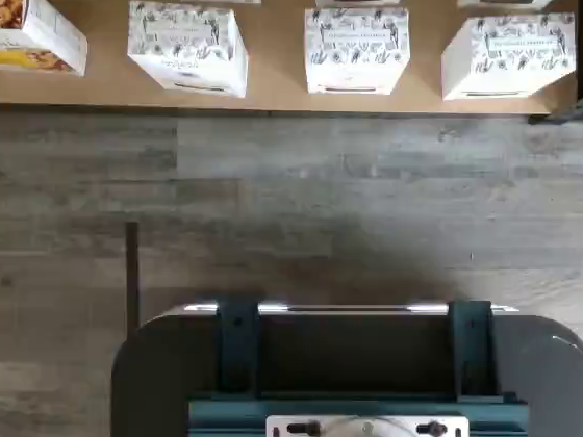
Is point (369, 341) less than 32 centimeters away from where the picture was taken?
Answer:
No
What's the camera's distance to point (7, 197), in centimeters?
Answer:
100.6
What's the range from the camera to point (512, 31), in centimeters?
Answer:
72.3
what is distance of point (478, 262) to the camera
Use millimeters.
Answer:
971
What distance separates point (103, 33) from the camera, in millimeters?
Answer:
933
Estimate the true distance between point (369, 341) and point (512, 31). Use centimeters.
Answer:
39.2
